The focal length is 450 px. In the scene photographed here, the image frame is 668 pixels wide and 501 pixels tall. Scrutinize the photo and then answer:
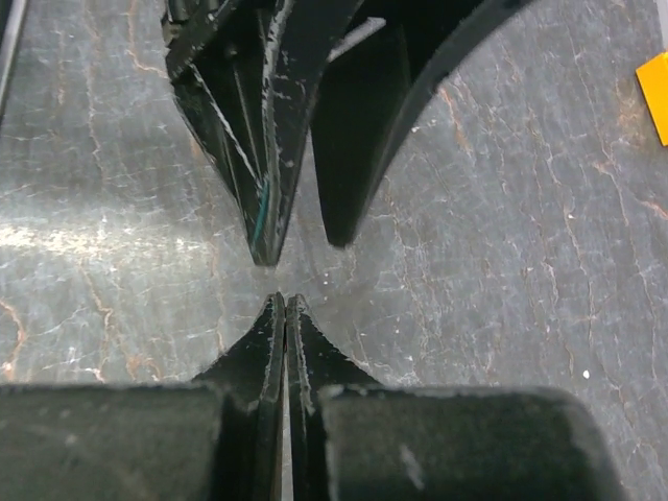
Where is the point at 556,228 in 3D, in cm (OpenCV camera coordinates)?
(22.5, -2.3, 48.2)

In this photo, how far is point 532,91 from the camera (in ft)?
1.692

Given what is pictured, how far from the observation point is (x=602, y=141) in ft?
1.720

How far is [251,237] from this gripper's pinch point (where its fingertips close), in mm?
37

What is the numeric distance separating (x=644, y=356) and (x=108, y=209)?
528 millimetres

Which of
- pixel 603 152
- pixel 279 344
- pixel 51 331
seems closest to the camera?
pixel 279 344

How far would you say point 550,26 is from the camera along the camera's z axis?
0.545 metres

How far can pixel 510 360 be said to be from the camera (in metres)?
0.434

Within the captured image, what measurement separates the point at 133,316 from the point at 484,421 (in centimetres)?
36.6

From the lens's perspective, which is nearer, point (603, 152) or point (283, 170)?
point (283, 170)

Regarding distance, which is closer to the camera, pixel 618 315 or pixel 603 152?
pixel 618 315

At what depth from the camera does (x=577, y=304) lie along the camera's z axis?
467 millimetres

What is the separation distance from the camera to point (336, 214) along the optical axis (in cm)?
19.2

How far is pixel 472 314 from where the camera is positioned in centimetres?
43.4

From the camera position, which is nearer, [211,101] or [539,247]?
[211,101]

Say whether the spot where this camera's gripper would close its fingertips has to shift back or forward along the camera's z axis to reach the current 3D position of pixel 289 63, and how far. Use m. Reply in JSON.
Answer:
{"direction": "back", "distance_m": 0.032}

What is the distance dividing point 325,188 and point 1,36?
1.239ft

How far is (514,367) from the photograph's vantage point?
0.433 m

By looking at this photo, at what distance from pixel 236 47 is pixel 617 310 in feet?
1.564

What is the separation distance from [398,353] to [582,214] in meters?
0.255

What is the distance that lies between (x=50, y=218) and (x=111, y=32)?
186mm

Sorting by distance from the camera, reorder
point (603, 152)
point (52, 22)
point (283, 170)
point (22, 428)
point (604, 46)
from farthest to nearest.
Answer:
1. point (604, 46)
2. point (603, 152)
3. point (52, 22)
4. point (283, 170)
5. point (22, 428)

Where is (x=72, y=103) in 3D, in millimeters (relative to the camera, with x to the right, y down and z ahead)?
(-232, -130, 378)

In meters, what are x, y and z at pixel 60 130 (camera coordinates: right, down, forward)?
(-0.238, -0.104, 0.370)

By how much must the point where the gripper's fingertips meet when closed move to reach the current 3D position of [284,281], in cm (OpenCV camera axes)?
(-2.8, 1.0, 24.4)

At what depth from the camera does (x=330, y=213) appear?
195mm

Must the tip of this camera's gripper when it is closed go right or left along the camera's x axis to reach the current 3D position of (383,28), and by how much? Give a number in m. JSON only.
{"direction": "right", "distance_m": 0.032}
